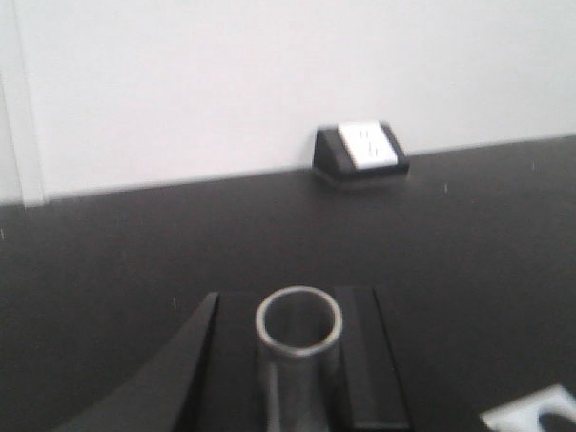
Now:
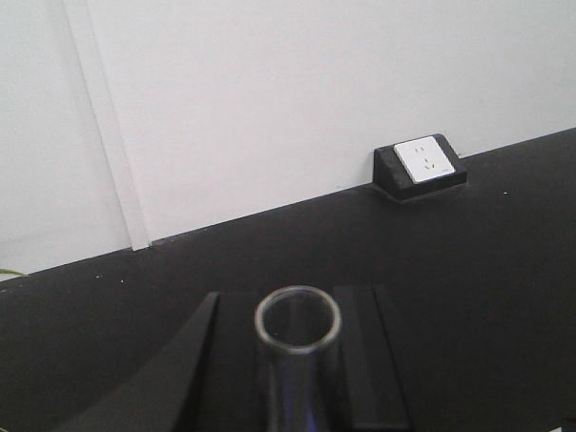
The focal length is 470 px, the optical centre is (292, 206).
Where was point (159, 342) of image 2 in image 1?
[40, 305]
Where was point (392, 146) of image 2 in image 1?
[336, 126]
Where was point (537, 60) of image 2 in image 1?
[482, 63]
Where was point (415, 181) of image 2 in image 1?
[358, 166]
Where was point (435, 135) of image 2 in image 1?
[381, 122]
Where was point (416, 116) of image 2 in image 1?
[362, 100]
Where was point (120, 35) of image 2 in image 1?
out of view
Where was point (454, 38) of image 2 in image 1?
[407, 23]
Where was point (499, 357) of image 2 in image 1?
[444, 338]
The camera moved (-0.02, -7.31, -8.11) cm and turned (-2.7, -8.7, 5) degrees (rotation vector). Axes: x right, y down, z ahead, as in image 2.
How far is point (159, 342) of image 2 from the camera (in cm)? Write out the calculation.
Same point in image 1: (40, 305)
Lens distortion: small
Corrected for the turn = (40, 305) rotated by (2.7, 8.7, -5) degrees = (135, 294)
Shift in y = 294 - 342 = -48 px
Pixels from centre = 294 - 206 = 88 px
Depth = (focal length · move down - pixels from centre · move ahead) / shift = (470 · (-7.31) - 88 · (-8.11)) / (-48) = (-3435.7 - (-713.68)) / (-48) = -2722.02 / (-48) = 56.7 cm
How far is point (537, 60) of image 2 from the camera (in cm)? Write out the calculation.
Same point in image 1: (482, 63)
Lens distortion: small
Corrected for the turn = (482, 63) rotated by (2.7, 8.7, -5) degrees = (559, 5)
Shift in y = 5 - 60 = -55 px
Pixels from centre = 5 - 206 = -201 px
Depth = (focal length · move down - pixels from centre · move ahead) / shift = (470 · (-7.31) - (-201) · (-8.11)) / (-55) = (-3435.7 - 1630.11) / (-55) = -5065.81 / (-55) = 92.1 cm
